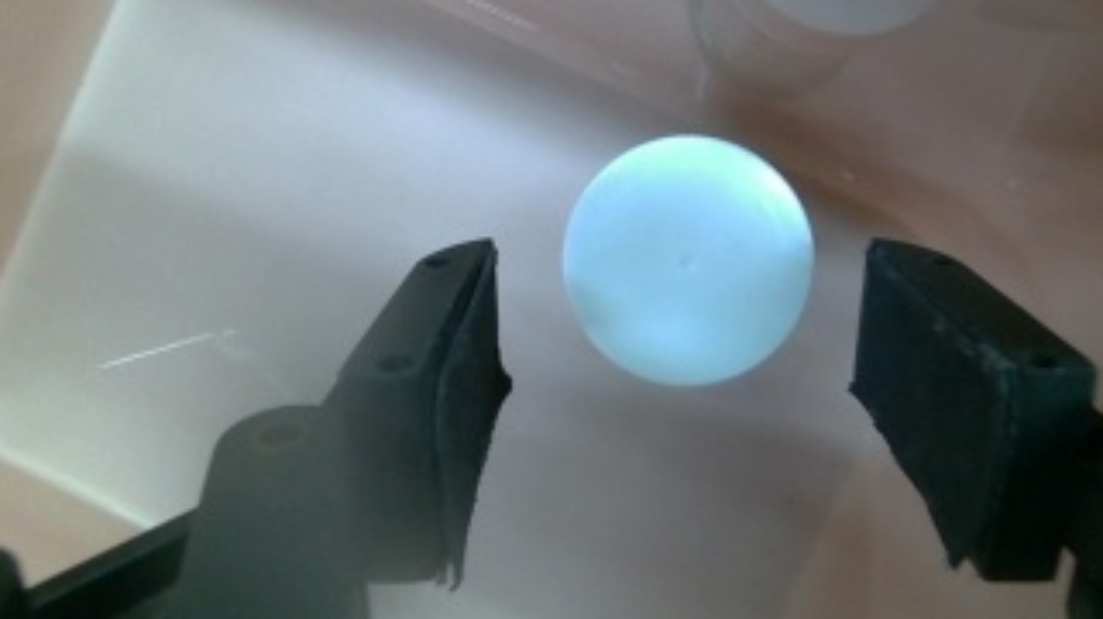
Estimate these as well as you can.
**The smooth white ball — how wide is it in reality? Answer in a sentence.**
It measures about 4.0 cm.

